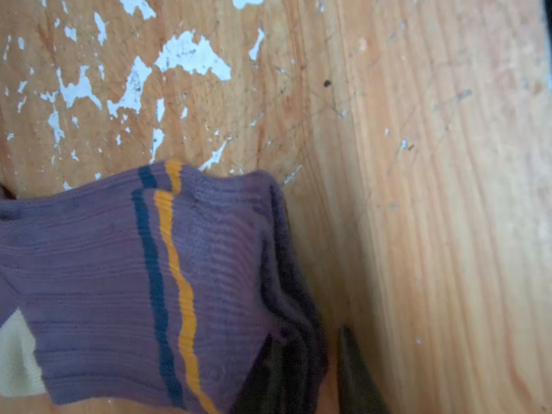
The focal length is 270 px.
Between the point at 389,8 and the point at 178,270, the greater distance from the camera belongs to the point at 178,270.
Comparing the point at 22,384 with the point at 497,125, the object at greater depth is the point at 22,384.
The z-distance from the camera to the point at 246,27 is 9.8 cm.
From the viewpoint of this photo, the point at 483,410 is 8.0 cm away.
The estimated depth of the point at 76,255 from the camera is 14.7 cm.
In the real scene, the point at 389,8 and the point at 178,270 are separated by 11.4 cm, point to point.
